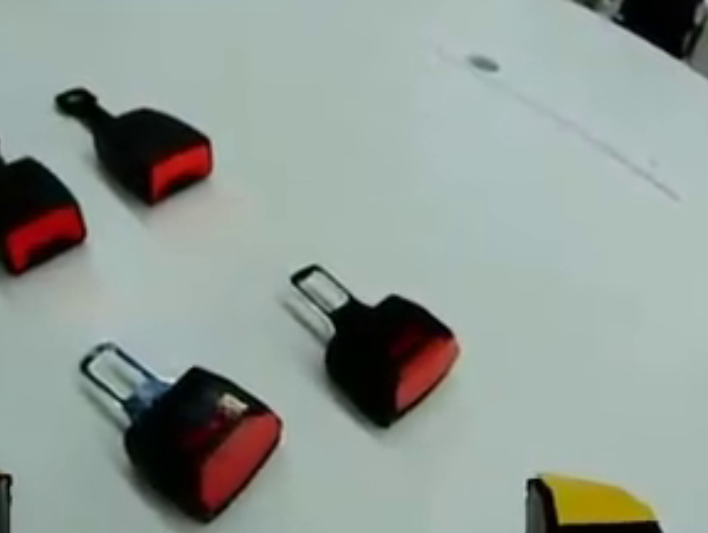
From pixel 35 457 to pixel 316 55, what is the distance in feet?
1.393

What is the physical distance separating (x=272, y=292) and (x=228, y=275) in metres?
0.026

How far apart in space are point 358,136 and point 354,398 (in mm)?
220

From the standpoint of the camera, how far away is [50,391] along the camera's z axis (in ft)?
0.673

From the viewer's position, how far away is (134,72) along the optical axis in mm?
399

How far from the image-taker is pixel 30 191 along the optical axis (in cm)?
24.3

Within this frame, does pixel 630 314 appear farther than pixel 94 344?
Yes

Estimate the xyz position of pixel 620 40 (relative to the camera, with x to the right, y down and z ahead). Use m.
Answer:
(0.508, -0.390, 0.809)

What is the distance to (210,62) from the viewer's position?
1.415ft

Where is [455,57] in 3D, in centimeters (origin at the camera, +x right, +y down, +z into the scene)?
(11.9, -22.6, 54.3)

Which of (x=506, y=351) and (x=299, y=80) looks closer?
(x=506, y=351)

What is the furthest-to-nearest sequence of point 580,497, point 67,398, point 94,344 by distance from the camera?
point 94,344, point 67,398, point 580,497

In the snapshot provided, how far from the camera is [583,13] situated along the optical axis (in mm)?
872

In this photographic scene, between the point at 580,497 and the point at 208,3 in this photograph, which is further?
the point at 208,3

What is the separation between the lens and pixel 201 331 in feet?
0.813

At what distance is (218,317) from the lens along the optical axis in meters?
0.256

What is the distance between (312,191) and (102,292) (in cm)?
14.9

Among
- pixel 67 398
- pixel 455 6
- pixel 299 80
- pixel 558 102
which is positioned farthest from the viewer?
pixel 455 6

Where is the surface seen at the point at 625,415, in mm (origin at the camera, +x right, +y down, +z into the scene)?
(161, 87, 269)

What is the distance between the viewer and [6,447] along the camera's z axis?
0.592 feet

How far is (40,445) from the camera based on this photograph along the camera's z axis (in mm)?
187

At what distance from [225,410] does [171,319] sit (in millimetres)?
77

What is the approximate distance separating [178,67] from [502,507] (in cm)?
41.1
